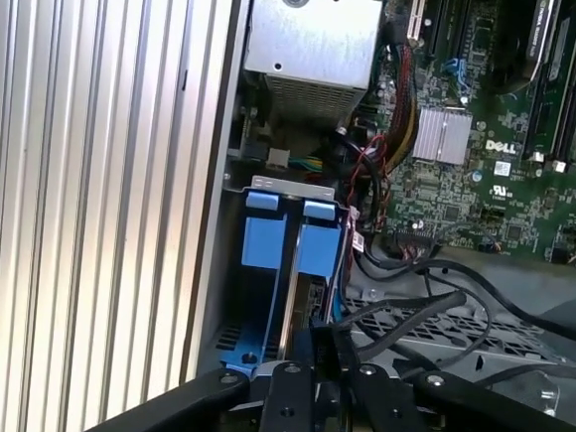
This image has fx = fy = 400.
What's the depth of the point at (430, 122) in this frame? [cm]
33.1cm
Measure how much further back the point at (6, 38) is relative to the point at (215, 204). [cm]
15.6cm
What's the camera depth reading for the point at (331, 90)? [cm]
20.8cm
In this picture, how far from the camera is the point at (458, 152)? [cm]
33.2cm
